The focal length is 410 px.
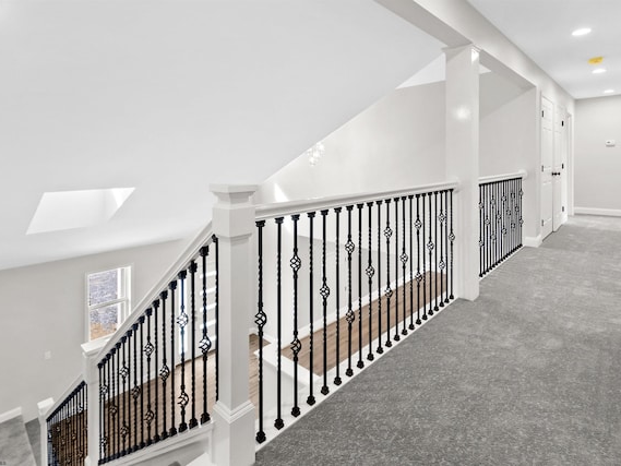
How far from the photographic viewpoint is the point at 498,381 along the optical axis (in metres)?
2.13

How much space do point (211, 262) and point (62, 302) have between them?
2826 millimetres

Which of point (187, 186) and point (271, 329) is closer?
point (187, 186)

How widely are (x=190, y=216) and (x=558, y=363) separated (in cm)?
604

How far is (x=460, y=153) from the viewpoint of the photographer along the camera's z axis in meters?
3.38

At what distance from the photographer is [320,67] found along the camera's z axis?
4.14 metres

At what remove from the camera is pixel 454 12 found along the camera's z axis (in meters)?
3.05

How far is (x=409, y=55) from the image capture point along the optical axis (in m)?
4.33

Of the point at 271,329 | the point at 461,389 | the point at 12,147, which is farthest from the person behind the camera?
the point at 271,329

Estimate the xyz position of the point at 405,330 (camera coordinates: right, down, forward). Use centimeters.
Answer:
(63, 65, 275)

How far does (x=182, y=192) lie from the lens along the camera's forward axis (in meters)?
5.99

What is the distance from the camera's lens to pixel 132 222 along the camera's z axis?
21.1ft

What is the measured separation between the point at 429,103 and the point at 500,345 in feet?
14.8

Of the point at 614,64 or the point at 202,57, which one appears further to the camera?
the point at 614,64

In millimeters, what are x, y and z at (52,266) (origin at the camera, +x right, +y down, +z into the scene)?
(-4198, 551, 6690)

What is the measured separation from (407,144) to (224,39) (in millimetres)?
3922

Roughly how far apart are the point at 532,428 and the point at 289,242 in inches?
288

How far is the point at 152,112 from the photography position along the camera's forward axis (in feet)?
12.4

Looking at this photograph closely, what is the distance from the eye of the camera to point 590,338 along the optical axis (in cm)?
264

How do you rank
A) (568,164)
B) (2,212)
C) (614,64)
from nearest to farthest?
(2,212)
(614,64)
(568,164)

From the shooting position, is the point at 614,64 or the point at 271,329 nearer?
the point at 614,64

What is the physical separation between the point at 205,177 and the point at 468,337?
4235mm

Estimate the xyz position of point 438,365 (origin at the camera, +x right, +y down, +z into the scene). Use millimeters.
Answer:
(714, 739, 2314)
